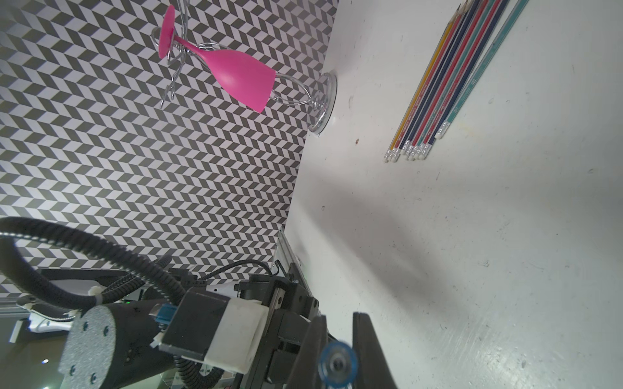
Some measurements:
camera-nearest of the blue protective cover at (337,365) and the spot at pixel (467,212): The blue protective cover at (337,365)
camera range to the spot at pixel (255,118): 63.1 cm
closest between the spot at pixel (370,219) and the spot at pixel (251,310): The spot at pixel (251,310)
